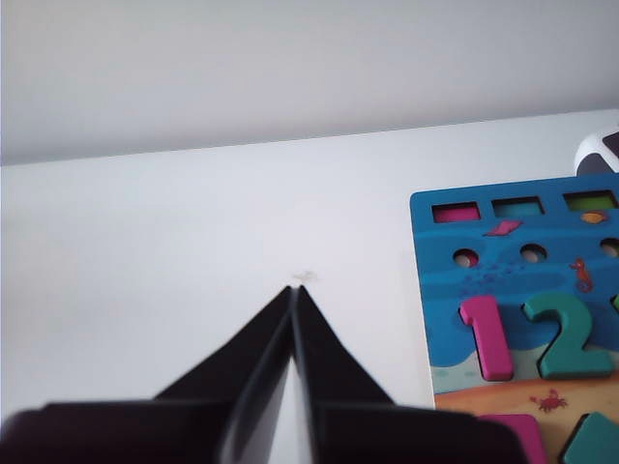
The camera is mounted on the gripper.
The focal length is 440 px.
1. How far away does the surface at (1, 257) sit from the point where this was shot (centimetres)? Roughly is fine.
43 cm
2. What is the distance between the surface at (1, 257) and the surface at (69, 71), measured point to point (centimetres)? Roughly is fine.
24 cm
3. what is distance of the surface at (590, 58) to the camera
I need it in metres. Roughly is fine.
0.48 m
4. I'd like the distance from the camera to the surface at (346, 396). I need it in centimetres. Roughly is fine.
7 cm
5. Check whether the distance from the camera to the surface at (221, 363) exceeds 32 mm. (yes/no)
yes
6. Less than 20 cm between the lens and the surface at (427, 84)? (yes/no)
no
